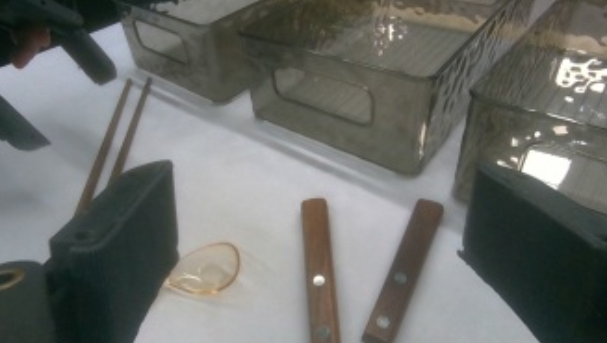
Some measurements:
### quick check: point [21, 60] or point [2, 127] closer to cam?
Point [2, 127].

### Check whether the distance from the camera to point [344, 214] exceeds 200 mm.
Yep.

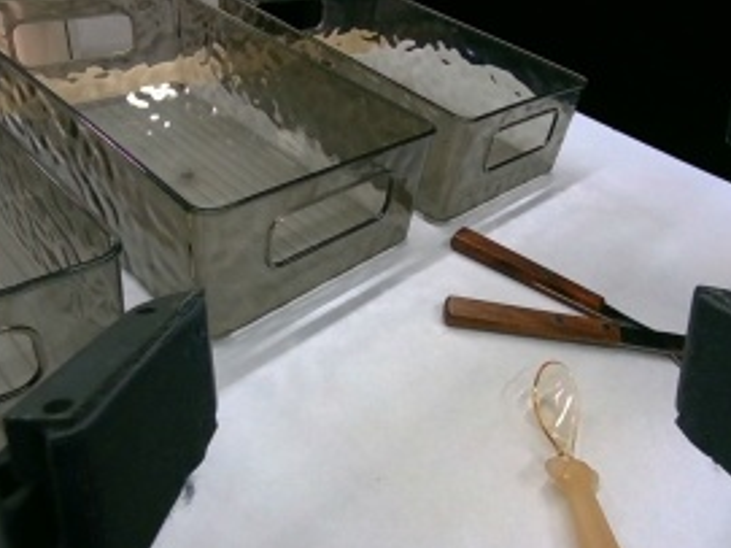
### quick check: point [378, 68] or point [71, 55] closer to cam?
Point [71, 55].

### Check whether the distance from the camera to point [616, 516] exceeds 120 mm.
Yep.

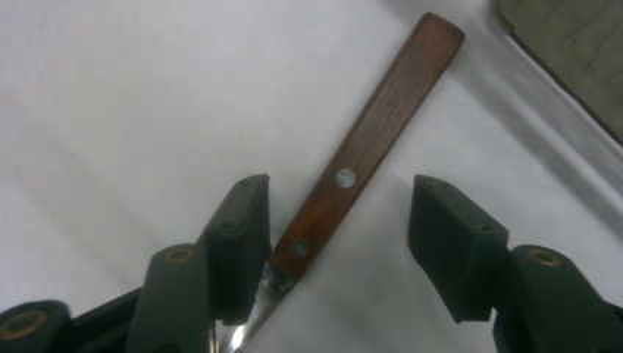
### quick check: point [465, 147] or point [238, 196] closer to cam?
Point [238, 196].

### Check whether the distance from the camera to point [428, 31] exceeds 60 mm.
Yep.

